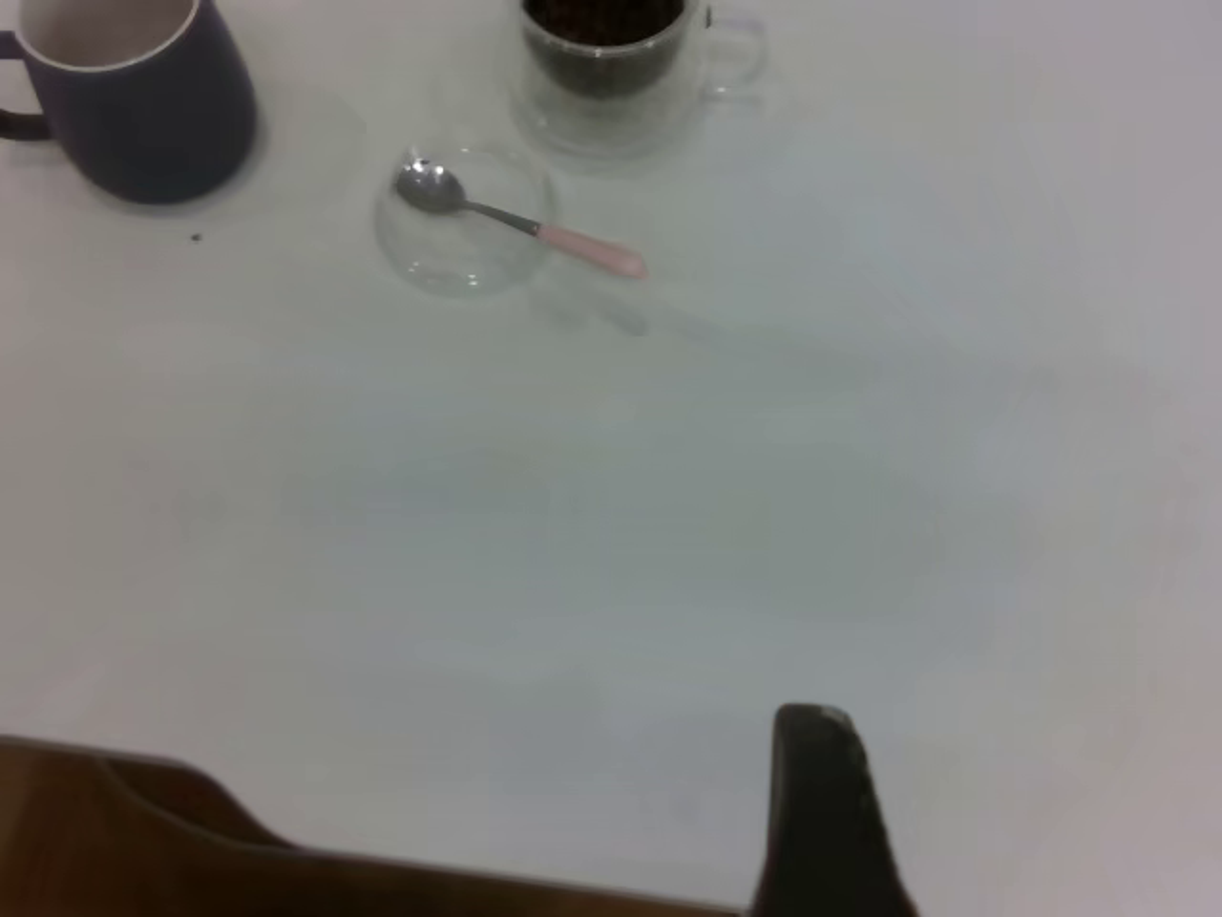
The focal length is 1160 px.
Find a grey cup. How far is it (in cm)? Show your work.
Location: (130, 96)
Edges: (39, 102), (254, 102)
Span in pixels = 254 - 39 = 215 px
True span ≈ 9.5 cm
Distance from the camera = focal length · true span / span in pixels = 1160 · 9.5 / 215 = 51.3 cm
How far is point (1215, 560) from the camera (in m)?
0.486
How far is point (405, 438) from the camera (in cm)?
50.4
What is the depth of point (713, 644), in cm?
46.7
